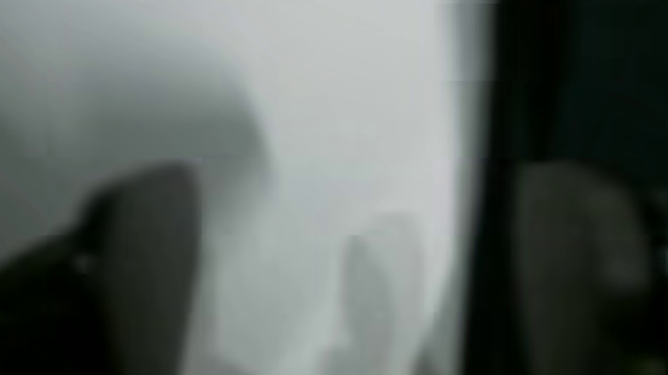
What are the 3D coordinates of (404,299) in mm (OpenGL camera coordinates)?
(20, -32, -185)

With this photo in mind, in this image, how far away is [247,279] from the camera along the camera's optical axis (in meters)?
0.196

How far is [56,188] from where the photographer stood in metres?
0.205

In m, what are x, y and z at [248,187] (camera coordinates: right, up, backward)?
(-0.024, 0.000, -0.191)

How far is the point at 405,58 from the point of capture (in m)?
0.175

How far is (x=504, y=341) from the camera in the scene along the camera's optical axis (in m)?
0.179

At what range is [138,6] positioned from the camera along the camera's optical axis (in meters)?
0.189

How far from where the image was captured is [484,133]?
0.570 feet

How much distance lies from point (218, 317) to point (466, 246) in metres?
0.078

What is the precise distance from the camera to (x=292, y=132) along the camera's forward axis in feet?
0.609

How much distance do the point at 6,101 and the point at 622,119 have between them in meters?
0.177

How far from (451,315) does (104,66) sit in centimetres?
12.2

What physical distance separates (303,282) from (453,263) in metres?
0.044

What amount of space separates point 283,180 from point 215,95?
1.20 inches

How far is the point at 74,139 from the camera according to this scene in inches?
7.91

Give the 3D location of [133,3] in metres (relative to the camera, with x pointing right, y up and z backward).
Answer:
(-0.056, 0.052, -0.189)

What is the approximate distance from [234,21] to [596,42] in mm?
96

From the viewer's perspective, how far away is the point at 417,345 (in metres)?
0.187
